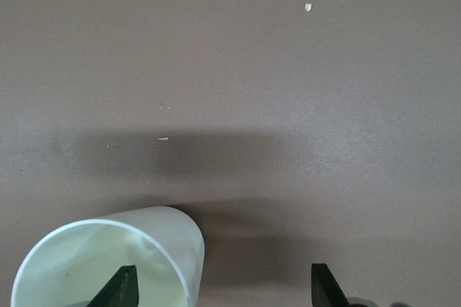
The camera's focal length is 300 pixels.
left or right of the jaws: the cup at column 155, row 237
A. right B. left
B. left
